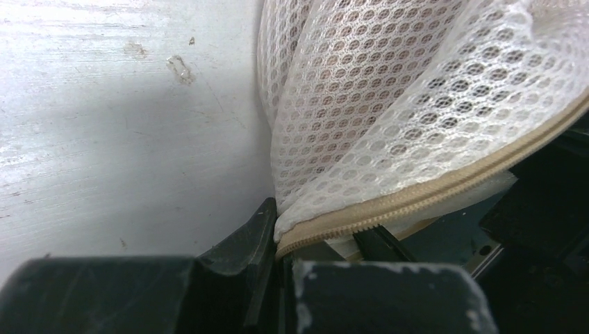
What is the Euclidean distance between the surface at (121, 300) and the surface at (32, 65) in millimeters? Close to 103 millimetres.
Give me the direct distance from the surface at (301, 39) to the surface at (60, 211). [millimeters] I get 107 millimetres.
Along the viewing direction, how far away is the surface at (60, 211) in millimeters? Estimated at 109 millimetres.
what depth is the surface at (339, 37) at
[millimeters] The surface at (339, 37) sits about 93 millimetres away.
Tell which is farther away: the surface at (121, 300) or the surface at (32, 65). The surface at (32, 65) is the more distant one.
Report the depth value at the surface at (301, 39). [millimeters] About 103 millimetres from the camera.
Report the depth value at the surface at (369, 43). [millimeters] About 92 millimetres.
